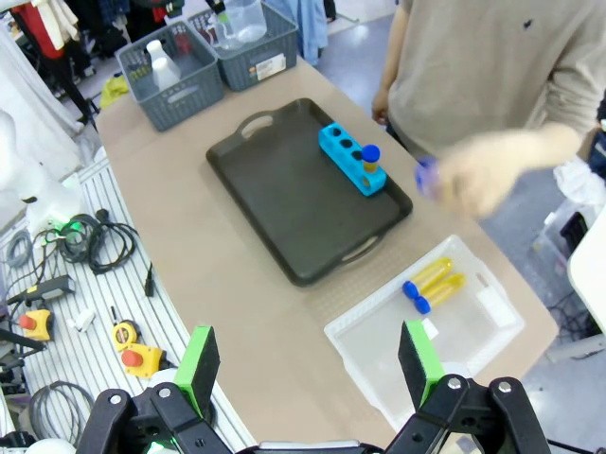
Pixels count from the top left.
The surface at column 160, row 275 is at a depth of 66 cm.
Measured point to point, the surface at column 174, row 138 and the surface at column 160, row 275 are 36 cm apart.
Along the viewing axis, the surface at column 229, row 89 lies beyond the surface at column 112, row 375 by 16 cm.
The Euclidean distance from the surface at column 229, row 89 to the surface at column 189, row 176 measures 29 cm.
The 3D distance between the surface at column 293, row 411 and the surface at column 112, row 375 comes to 49 cm.
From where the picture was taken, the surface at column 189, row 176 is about 75 cm away.
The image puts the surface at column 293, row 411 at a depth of 54 cm.
